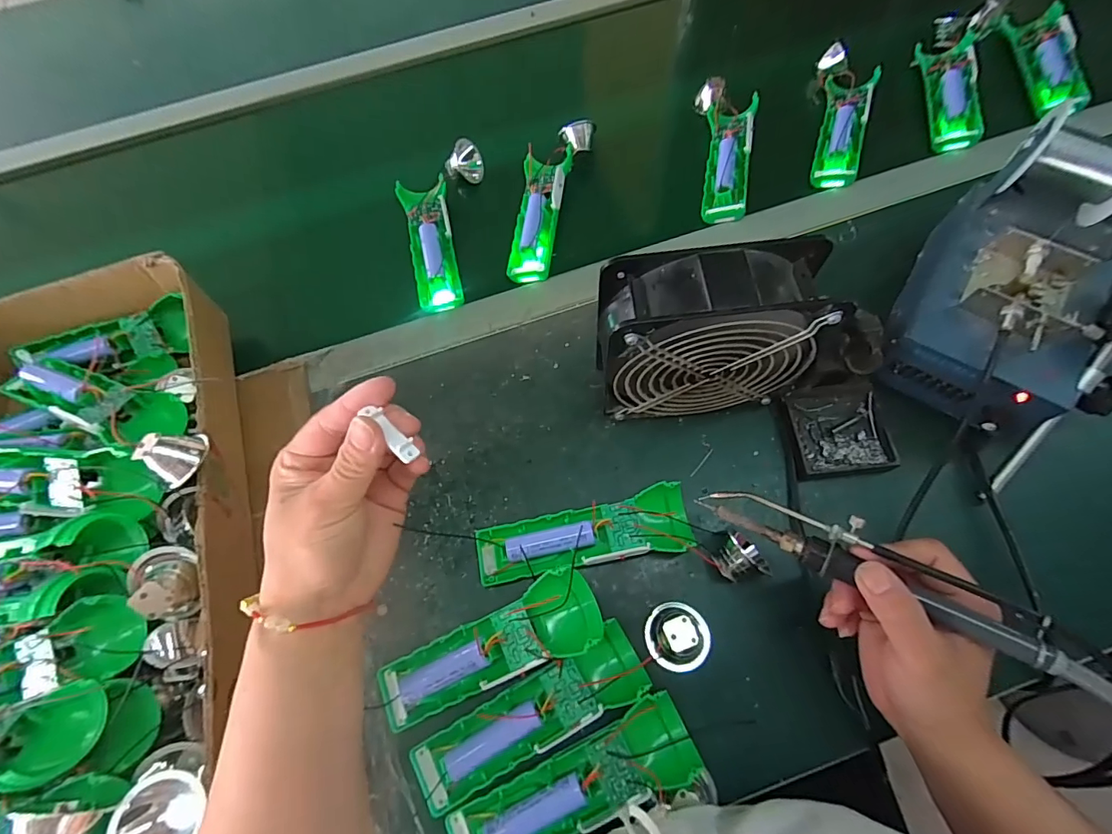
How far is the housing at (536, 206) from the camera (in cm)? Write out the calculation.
Endpoints: (563, 147), (534, 282)
Physical size ≈ 13.9 cm
Apparent size = sqrt((563 - 534)^2 + (282 - 147)^2) = 138 px
Focal length ≈ 490 px
Depth = focal length * physical size / apparent size = 490 * 13.9 / 138 = 49.4 cm
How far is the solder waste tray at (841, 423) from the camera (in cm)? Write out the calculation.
Endpoints: (796, 469), (895, 451)
Physical size ≈ 8.6 cm
Apparent size = sqrt((895 - 796)^2 + (469 - 451)^2) = 101 px
Depth = focal length * physical size / apparent size = 490 * 8.6 / 101 = 41.7 cm
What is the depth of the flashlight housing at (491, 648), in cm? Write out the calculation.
Endpoints: (379, 693), (597, 600)
Physical size ≈ 15.7 cm
Apparent size = sqrt((597 - 379)^2 + (693 - 600)^2) = 237 px
Depth = focal length * physical size / apparent size = 490 * 15.7 / 237 = 32.5 cm
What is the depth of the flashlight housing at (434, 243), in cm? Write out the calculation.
Endpoints: (421, 192), (445, 310)
Physical size ≈ 12.2 cm
Apparent size = sqrt((445 - 421)^2 + (310 - 192)^2) = 120 px
Depth = focal length * physical size / apparent size = 490 * 12.2 / 120 = 49.8 cm
